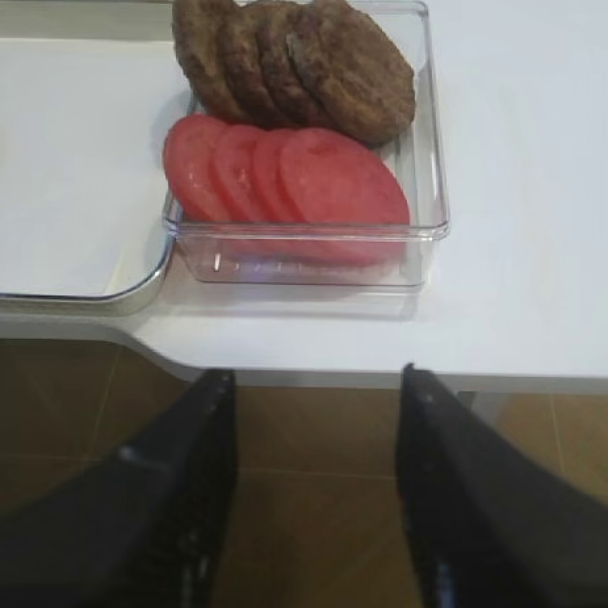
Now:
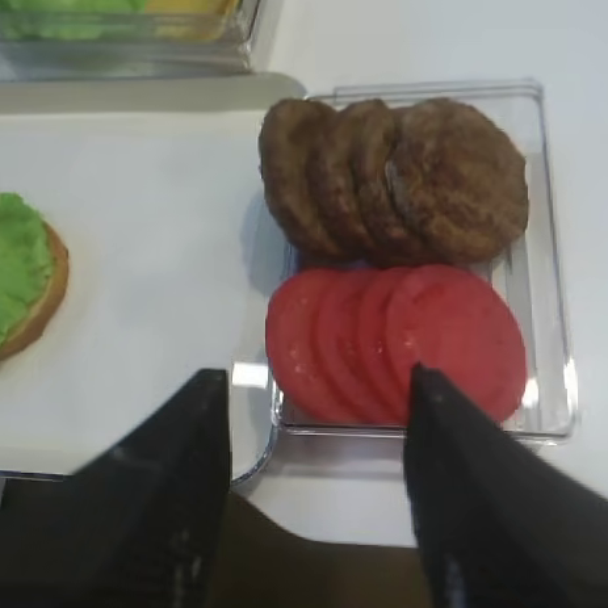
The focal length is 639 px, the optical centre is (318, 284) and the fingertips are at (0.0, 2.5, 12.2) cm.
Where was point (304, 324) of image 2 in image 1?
[202, 152]
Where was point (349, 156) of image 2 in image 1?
[255, 30]
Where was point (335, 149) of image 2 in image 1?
[243, 21]
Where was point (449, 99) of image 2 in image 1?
[347, 3]
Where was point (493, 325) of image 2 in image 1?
[381, 185]
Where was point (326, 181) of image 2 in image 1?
[233, 42]
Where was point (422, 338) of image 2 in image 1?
[315, 179]
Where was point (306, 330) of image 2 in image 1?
[204, 156]
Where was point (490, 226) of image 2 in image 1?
[380, 106]
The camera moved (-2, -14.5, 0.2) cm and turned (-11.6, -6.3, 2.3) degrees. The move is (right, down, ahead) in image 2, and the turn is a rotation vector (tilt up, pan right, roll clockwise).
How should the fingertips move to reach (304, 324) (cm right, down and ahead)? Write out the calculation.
In image 1: (202, 152)
Lens distortion: small
With the camera's turn undone = (202, 152) rotated by (11.6, 6.3, -2.3) degrees = (260, 16)
Shift in y = 16 − 324 = -308 px
Pixels from centre = 16 − 284 = -268 px
Depth = (focal length × move down − pixels from centre × move ahead) ÷ shift = (639 × (-14.5) − (-268) × 0.2) ÷ (-308) = (-9265.5 − (-53.6)) ÷ (-308) = -9211.9 ÷ (-308) = 29.9 cm
Right of the camera = (x − centre x) × depth ÷ focal length = (304 − 318) × 29.9 ÷ 639 = -0.7 cm
Down from the camera = (y − centre y) × depth ÷ focal length = (324 − 284) × 29.9 ÷ 639 = 1.9 cm
Offset = (right, down, depth) − fingertips = (-0.7, 1.9, 29.9) − (0.0, 2.5, 12.2) = (-0.7, -0.6, 17.7) cm
Between the fingers? no
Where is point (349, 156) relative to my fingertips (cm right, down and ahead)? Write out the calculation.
In image 1: (255, 30)
Lens distortion: small
With the camera's turn undone = (255, 30) rotated by (11.6, 6.3, -2.3) degrees = (309, -132)
Shift in y = -132 − 156 = -288 px
Pixels from centre = -132 − 284 = -416 px
Depth = (focal length × move down − pixels from centre × move ahead) ÷ shift = (639 × (-14.5) − (-416) × 0.2) ÷ (-288) = (-9265.5 − (-83.2)) ÷ (-288) = -9182.3 ÷ (-288) = 31.9 cm
Right of the camera = (x − centre x) × depth ÷ focal length = (349 − 318) × 31.9 ÷ 639 = 1.5 cm
Down from the camera = (y − centre y) × depth ÷ focal length = (156 − 284) × 31.9 ÷ 639 = -6.4 cm
Offset = (right, down, depth) − fingertips = (1.5, -6.4, 31.9) − (0.0, 2.5, 12.2) = (1.5, -8.9, 19.7) cm
Between the fingers? no
